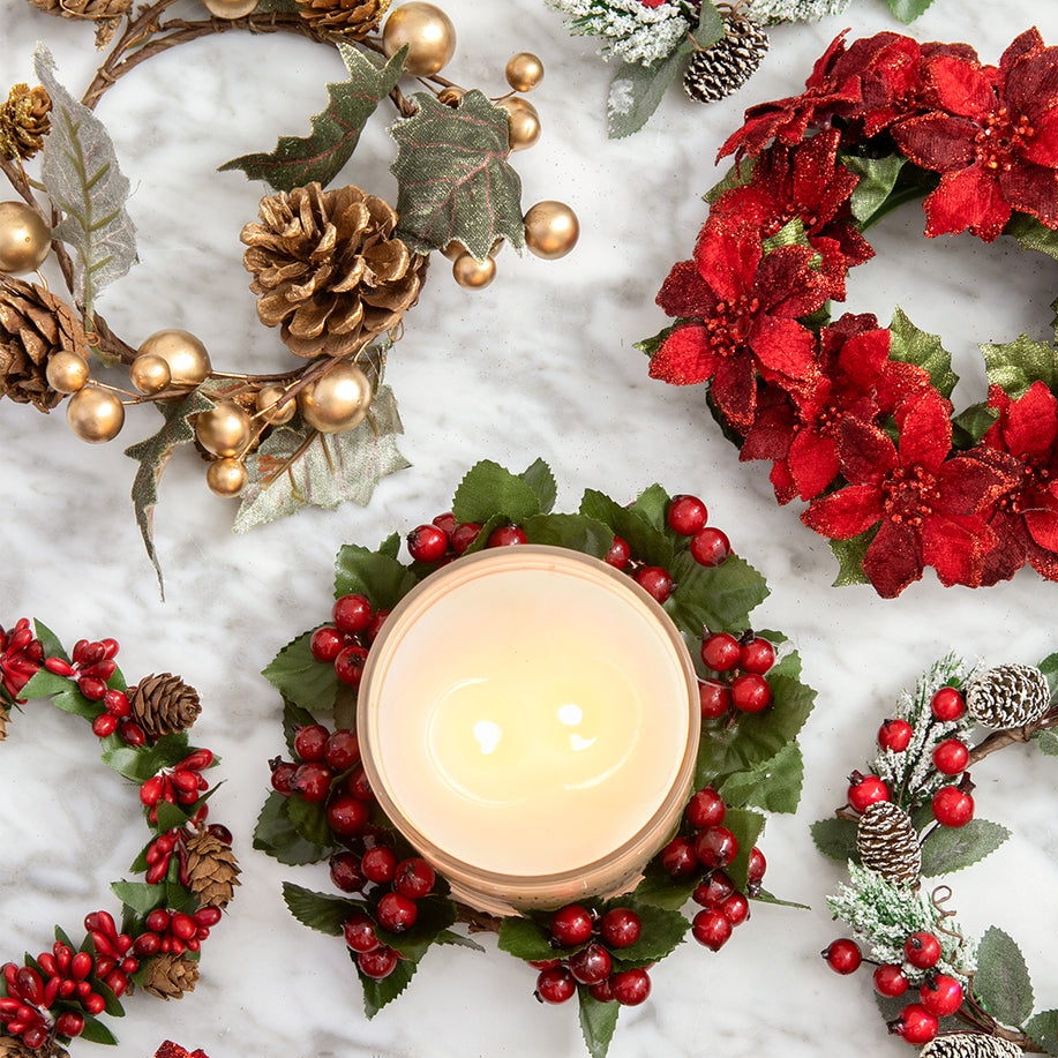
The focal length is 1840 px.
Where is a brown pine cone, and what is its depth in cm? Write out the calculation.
Position in the image: (329, 268)
Endpoints: (260, 204), (392, 328)
Size in the image = √((392 − 260)² + (328 − 204)²) = 181 px
Physical size ≈ 5.2 cm
Distance = focal length × physical size / size in the image = 1840 × 5.2 / 181 = 52.9 cm
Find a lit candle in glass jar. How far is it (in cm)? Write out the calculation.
Position in the image: (532, 726)
Endpoints: (496, 548), (563, 902)
Size in the image = √((563 − 496)² + (902 − 548)²) = 360 px
Physical size ≈ 9.9 cm
Distance = focal length × physical size / size in the image = 1840 × 9.9 / 360 = 50.6 cm
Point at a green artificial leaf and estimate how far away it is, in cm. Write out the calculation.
Position in the image: (85, 188)
Endpoints: (43, 44), (88, 325)
Size in the image = √((88 − 43)² + (325 − 44)²) = 285 px
Physical size ≈ 8.0 cm
Distance = focal length × physical size / size in the image = 1840 × 8.0 / 285 = 51.6 cm
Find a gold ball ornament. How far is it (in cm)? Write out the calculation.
Position in the image: (336, 399)
Endpoints: (305, 421), (367, 379)
Size in the image = √((367 − 305)² + (421 − 379)²) = 75 px
Physical size ≈ 2.2 cm
Distance = focal length × physical size / size in the image = 1840 × 2.2 / 75 = 54.0 cm
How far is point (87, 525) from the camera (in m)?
0.579
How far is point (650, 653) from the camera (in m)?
0.508
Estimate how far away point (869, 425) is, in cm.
53.5
